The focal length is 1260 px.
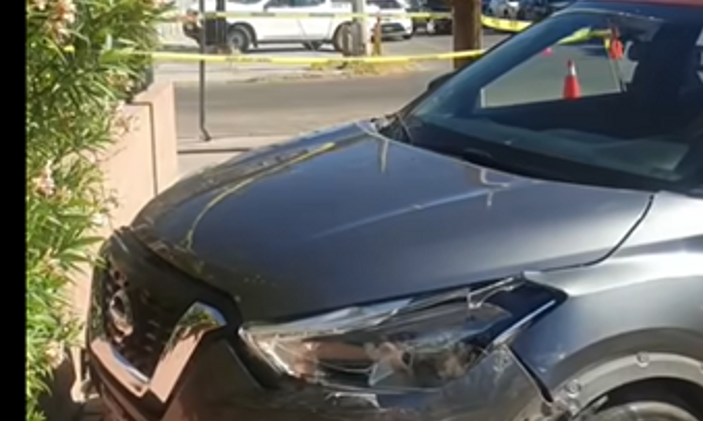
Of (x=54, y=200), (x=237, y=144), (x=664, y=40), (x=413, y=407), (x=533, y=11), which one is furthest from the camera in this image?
(x=533, y=11)

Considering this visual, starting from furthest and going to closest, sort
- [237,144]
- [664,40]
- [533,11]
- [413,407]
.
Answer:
[533,11] → [237,144] → [664,40] → [413,407]

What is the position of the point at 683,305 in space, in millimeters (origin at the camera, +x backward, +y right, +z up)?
(-2967, 790, -227)

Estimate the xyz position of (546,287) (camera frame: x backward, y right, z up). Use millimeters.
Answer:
(-2873, 446, -176)

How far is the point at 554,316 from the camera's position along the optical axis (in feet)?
9.25

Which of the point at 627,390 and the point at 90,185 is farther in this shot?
the point at 90,185

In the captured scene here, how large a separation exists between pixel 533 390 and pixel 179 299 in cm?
91

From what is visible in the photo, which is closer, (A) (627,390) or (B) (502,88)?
(A) (627,390)

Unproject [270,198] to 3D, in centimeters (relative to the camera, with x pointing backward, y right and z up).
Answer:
(-352, -22, 3)

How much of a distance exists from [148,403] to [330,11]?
91.1ft

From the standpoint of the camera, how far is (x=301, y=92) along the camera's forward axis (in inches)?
775

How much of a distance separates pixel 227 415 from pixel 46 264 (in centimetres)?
64

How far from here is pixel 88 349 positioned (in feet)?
12.0

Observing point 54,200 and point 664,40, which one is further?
point 664,40

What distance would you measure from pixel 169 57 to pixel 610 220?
19.4 feet

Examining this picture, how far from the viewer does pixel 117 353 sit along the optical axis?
3364 millimetres

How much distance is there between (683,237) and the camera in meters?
3.09

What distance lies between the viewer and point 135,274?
3361 mm

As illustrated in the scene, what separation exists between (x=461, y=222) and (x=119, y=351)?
97 cm

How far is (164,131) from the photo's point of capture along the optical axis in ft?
23.4

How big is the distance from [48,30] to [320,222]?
0.81m

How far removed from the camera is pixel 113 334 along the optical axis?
3453 millimetres

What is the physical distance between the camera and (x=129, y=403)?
320 cm
